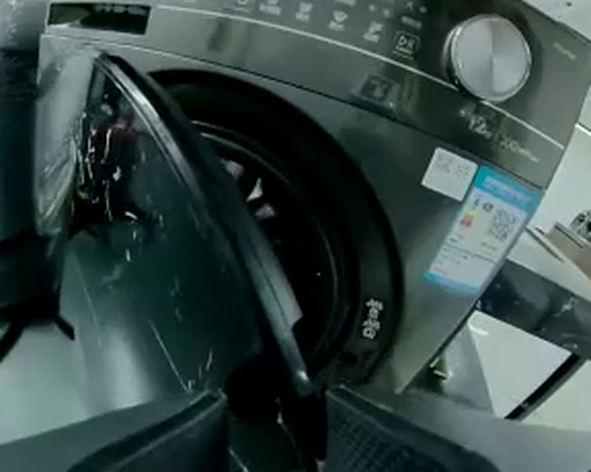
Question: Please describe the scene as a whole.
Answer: A dark grey front-loading washing machine is seen at a tilt, with its round door standing open and part of the drum visible. Its front panel carries a control dial, printed symbols and stickers. Dark gripper jaws appear along the bottom edge, and other surfaces can be seen to the right.

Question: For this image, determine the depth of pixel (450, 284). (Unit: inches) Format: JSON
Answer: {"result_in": 11.1}

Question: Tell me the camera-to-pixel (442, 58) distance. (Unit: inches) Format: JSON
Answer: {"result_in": 8.4}

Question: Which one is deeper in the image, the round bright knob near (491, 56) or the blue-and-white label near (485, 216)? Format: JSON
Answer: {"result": "blue-and-white label"}

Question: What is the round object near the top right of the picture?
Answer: It is a silver control dial on the front of the appliance.

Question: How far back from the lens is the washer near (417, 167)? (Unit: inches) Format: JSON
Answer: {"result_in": 9.8}

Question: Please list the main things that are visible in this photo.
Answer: Washing machine, open door, dial, stickers, gripper jaws

